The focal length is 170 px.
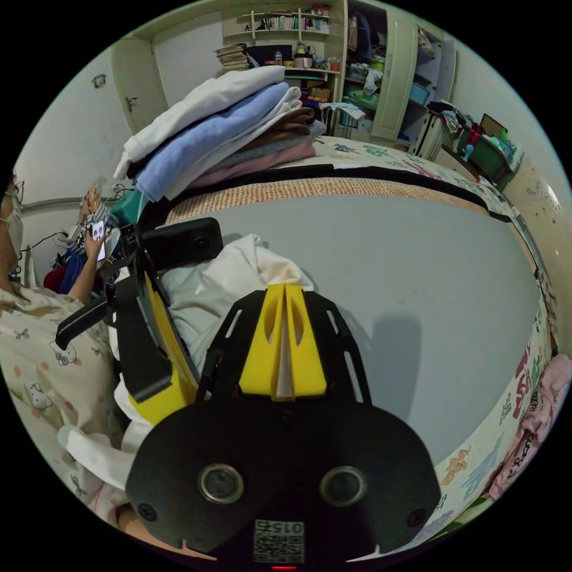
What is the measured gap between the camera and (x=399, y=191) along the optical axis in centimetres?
49.1

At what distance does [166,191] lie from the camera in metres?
0.363

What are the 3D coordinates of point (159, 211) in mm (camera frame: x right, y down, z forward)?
(-441, -265, 458)

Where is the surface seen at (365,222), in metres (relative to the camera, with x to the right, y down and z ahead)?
(0.209, -0.168, 0.400)

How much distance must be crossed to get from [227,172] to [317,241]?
1.415 ft

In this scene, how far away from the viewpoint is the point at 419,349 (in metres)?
0.248

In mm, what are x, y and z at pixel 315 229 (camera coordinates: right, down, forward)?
(72, -134, 386)

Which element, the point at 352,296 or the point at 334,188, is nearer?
the point at 352,296

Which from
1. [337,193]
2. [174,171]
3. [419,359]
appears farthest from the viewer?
[337,193]

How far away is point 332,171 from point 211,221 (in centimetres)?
50.8

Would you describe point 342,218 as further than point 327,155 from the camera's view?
No

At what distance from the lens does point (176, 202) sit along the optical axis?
1.591 feet

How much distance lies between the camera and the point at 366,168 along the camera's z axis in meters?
0.546

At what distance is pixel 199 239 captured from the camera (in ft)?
0.956

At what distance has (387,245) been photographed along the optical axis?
1.190ft

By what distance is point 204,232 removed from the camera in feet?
0.945

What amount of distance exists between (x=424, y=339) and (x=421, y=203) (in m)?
0.522

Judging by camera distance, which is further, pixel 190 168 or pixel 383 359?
pixel 190 168

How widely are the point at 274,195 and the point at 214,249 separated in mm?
268

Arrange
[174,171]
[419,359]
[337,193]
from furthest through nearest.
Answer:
1. [337,193]
2. [174,171]
3. [419,359]

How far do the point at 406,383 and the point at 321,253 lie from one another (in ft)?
1.000

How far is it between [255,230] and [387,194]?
1.547 feet

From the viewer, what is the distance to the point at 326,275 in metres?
0.327
